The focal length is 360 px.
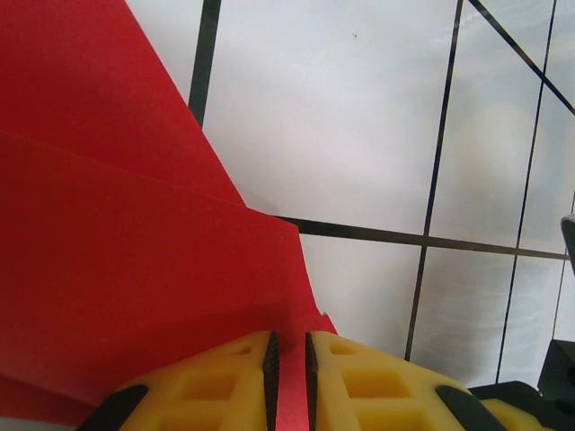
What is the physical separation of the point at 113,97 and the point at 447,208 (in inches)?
5.15

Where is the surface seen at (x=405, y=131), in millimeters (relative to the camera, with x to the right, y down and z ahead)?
(42, -30, 124)

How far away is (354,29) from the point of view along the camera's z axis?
4.07 inches

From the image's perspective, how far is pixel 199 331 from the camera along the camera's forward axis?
0.078m

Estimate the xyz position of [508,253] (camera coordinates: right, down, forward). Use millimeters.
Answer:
(123, 20, 194)

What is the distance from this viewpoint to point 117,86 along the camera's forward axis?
0.064m

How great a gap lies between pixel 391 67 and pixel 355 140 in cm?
3.0

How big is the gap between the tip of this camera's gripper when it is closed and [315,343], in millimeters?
15

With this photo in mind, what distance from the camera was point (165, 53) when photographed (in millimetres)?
71

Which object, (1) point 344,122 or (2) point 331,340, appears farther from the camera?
(1) point 344,122

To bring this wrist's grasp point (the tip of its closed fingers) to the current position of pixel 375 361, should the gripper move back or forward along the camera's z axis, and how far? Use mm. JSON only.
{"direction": "back", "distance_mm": 21}

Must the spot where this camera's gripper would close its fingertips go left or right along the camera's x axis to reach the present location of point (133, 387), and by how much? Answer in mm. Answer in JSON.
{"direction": "left", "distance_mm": 29}

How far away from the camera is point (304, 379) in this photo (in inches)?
3.96

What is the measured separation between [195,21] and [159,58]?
0.013 meters

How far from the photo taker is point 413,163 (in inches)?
5.08

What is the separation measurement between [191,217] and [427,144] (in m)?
0.098

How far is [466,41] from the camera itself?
0.472 ft

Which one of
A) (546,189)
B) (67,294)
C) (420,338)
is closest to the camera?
(67,294)

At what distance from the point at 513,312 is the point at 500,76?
134 mm

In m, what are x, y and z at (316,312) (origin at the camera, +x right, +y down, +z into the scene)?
(0.009, 0.028, 0.103)

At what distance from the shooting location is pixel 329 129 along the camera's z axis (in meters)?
0.101

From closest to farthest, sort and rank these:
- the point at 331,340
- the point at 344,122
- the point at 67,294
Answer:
the point at 67,294 → the point at 331,340 → the point at 344,122

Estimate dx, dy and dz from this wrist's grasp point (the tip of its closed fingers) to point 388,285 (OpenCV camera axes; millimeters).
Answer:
(35, -10, 33)

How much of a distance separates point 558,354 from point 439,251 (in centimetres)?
5.4

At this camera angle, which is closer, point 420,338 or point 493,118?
point 420,338

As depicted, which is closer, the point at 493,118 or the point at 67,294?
the point at 67,294

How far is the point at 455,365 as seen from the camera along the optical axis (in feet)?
0.550
